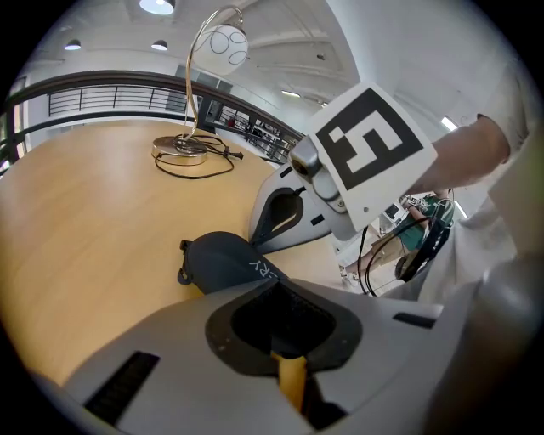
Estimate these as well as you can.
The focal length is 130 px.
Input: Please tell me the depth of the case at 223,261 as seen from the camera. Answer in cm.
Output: That's 11.4 centimeters.
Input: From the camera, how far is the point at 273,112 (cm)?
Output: 520.1 centimeters from the camera.
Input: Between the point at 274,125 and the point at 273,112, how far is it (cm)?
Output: About 589.2 centimeters.
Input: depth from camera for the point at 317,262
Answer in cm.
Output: It's 25.1 centimeters away.
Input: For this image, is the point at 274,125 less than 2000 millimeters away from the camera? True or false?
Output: true
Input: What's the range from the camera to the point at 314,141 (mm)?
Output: Approximately 86 millimeters.
